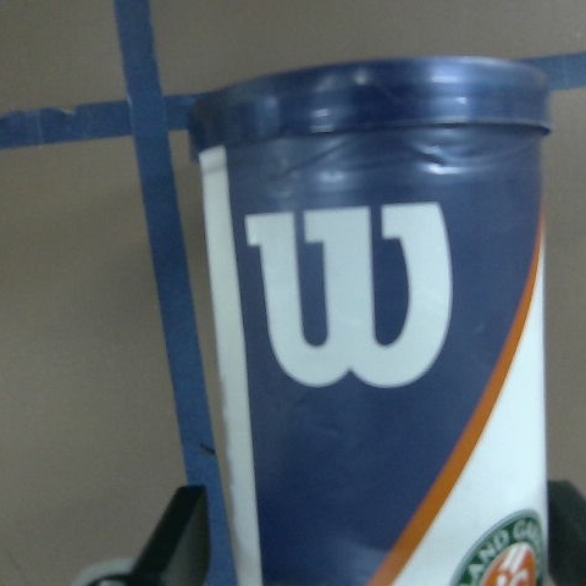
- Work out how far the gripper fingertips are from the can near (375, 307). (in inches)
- around 3.4 in
